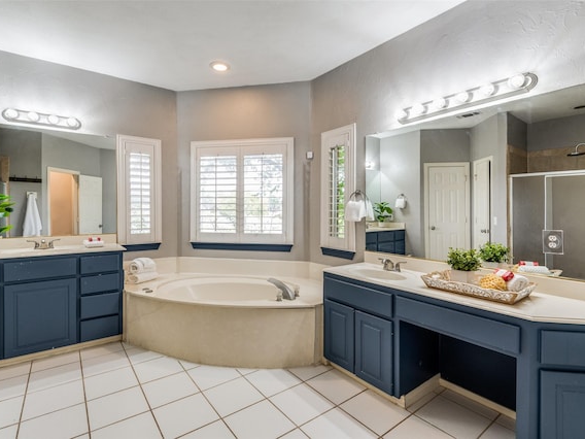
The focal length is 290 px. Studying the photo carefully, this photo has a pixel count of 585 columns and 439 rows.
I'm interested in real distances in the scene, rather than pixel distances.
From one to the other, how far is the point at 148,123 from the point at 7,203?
1550mm

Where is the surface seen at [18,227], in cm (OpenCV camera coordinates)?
(-257, 7, 267)

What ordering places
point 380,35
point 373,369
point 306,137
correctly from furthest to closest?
1. point 306,137
2. point 380,35
3. point 373,369

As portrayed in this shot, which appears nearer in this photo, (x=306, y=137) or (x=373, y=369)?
(x=373, y=369)

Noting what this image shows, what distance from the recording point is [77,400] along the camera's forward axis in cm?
194

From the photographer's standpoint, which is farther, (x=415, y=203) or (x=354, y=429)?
(x=415, y=203)

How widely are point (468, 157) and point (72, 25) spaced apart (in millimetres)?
3179

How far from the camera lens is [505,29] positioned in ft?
6.22

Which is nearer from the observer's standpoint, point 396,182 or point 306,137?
point 396,182

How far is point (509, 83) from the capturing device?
185cm

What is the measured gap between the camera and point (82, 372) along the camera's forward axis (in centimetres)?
228

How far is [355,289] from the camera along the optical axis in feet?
7.13

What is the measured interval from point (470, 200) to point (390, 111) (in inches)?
39.1

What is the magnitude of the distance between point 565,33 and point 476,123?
59cm

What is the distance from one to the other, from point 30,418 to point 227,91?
3.31m

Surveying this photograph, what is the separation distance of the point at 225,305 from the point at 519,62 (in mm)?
2618

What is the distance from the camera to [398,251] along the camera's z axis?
2.54 metres

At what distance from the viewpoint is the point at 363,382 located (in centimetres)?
219

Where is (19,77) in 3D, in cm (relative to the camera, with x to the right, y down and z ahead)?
(-258, -134, 269)

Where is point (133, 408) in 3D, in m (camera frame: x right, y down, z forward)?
(-1.03, 1.23, 1.87)

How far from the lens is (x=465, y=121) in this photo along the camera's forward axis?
213 centimetres

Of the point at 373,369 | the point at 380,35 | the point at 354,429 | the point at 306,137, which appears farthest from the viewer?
the point at 306,137

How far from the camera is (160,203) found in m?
3.41
